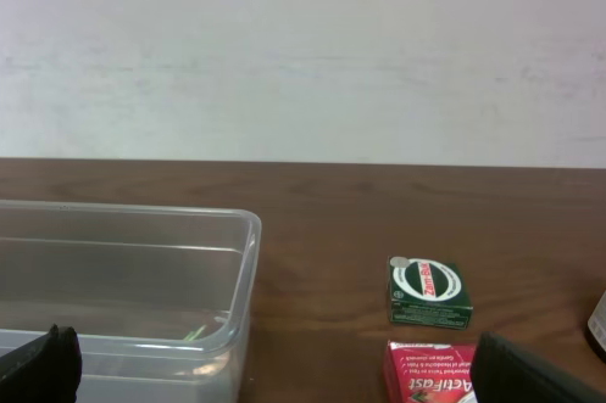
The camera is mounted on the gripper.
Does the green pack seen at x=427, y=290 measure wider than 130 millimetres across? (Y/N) N
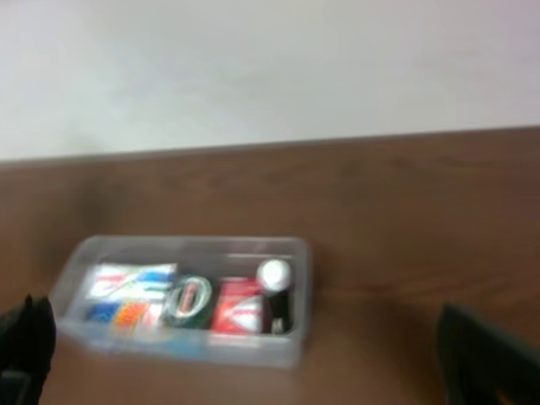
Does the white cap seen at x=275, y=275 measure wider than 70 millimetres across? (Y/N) N
